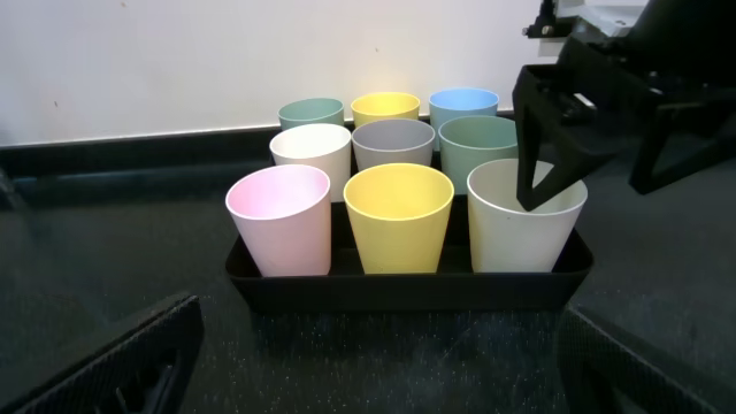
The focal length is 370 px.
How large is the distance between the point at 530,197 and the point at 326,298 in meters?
0.16

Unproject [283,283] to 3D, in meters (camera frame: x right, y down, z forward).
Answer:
(-0.055, 0.054, 0.267)

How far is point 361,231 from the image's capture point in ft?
0.88

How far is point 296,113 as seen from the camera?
0.47 metres

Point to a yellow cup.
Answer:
(398, 216)

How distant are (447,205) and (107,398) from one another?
0.22 metres

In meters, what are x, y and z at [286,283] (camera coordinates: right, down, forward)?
(-0.052, 0.054, 0.267)

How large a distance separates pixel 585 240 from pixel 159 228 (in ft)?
1.43

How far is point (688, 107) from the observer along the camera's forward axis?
0.487 feet

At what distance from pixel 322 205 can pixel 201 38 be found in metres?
0.34

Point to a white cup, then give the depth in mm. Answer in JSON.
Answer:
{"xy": [522, 230], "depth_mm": 241}

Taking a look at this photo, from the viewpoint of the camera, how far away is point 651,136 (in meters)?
0.16

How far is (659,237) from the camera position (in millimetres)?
327

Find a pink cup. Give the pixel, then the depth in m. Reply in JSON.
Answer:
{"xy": [281, 219], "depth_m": 0.250}

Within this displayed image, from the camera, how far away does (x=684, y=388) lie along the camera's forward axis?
0.06m

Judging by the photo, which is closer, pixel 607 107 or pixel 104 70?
pixel 607 107

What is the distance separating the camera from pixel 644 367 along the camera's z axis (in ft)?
0.21

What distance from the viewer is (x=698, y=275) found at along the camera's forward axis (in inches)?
11.28

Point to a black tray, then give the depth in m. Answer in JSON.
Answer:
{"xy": [403, 290], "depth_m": 0.272}

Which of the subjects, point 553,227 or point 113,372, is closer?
point 113,372
